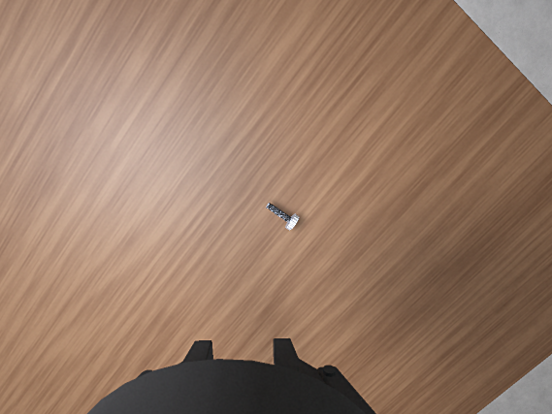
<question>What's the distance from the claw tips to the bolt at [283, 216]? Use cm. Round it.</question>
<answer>Roughly 19 cm.</answer>
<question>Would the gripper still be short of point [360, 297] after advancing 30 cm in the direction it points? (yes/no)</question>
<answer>No.</answer>
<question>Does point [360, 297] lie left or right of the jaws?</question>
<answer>Right.</answer>
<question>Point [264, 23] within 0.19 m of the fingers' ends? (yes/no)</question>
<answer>No.</answer>
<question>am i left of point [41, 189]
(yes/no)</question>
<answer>No.</answer>
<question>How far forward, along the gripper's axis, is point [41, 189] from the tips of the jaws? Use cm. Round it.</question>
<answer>Roughly 21 cm.</answer>
